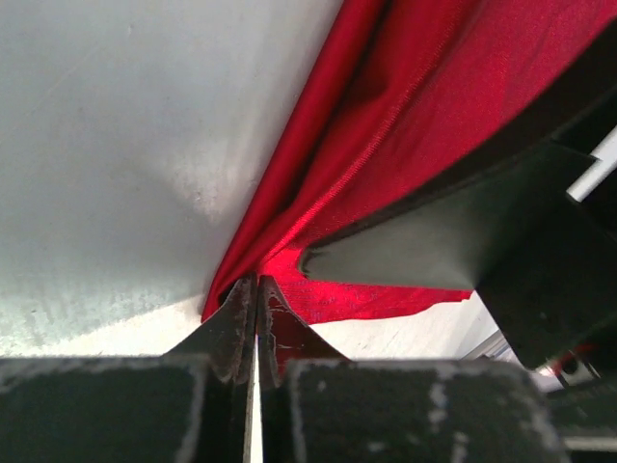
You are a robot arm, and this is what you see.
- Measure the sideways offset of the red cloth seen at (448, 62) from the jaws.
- 7.4 cm right
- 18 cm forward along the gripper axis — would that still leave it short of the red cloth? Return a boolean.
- false
